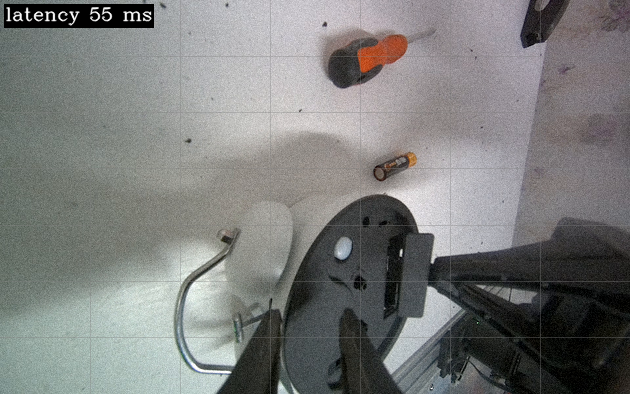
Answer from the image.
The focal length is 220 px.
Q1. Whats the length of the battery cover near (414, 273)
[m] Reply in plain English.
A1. I'd put the battery cover near (414, 273) at 0.054m.

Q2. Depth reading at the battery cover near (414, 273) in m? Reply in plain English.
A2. Roughly 0.140m.

